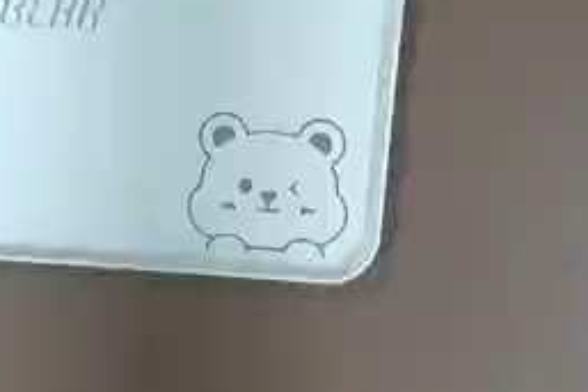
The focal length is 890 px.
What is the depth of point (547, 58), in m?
0.55
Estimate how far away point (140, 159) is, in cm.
57.1
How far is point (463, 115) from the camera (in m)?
0.56
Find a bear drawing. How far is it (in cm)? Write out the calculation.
Pixel: (266, 196)
Edge pixels: (200, 180), (340, 187)
Span in the image = √((340 - 200)² + (187 - 180)²) = 140 px
Actual span ≈ 9.0 cm
Depth = focal length · actual span / span in the image = 890 · 9.0 / 140 = 57.2 cm
